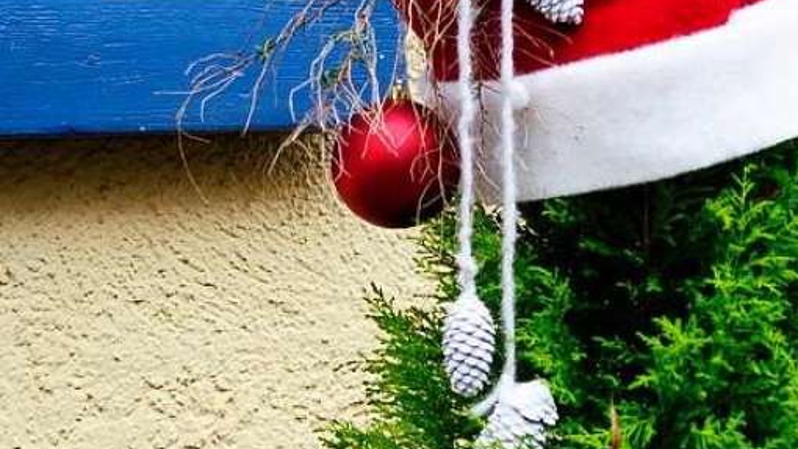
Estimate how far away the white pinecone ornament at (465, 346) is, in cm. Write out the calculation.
Endpoints: (467, 292), (467, 400)
Physical span ≈ 6.0 cm
Apparent span = 400 - 292 = 108 px
Focal length ≈ 4430 px
Distance = focal length · physical span / apparent span = 4430 · 6.0 / 108 = 246.1 cm
